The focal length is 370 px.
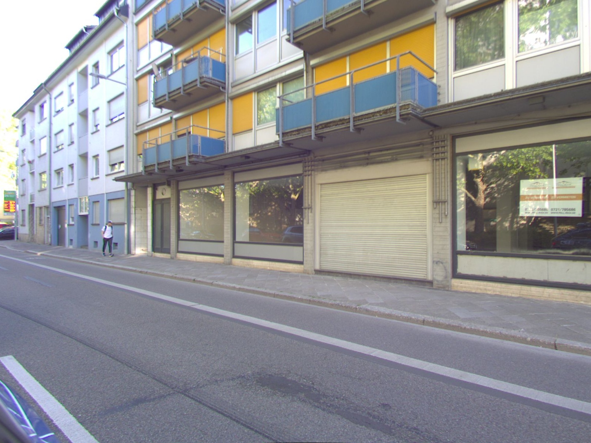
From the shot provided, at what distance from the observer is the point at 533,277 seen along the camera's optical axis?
7.02 metres

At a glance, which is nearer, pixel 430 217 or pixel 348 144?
pixel 430 217

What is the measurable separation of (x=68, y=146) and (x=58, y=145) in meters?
3.33

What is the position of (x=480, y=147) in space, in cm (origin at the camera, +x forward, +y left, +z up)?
(764, -392, 153)

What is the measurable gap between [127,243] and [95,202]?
18.3 ft

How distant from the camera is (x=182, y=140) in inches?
517

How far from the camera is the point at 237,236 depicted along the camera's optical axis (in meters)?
13.6

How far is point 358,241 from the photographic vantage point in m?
9.77

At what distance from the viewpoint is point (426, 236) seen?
8.49 m

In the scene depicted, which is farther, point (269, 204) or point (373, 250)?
point (269, 204)

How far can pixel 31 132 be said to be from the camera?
116 ft

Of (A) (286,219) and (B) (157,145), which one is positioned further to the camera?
(A) (286,219)

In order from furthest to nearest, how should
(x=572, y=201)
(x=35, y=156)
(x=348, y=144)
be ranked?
(x=35, y=156)
(x=348, y=144)
(x=572, y=201)

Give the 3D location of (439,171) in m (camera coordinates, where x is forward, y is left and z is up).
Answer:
(8.16, -3.24, 1.10)

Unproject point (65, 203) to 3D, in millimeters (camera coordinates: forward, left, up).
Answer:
(27221, 16523, 1282)

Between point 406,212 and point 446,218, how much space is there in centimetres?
102

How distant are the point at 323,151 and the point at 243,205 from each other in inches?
181

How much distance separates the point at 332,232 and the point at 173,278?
5.20 metres

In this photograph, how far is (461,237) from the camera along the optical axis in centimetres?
818

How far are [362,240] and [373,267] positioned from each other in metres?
0.73

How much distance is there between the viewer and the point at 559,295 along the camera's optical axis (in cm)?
663

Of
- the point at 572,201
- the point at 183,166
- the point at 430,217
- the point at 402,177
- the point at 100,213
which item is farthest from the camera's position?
the point at 100,213

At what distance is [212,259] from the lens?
47.1 ft
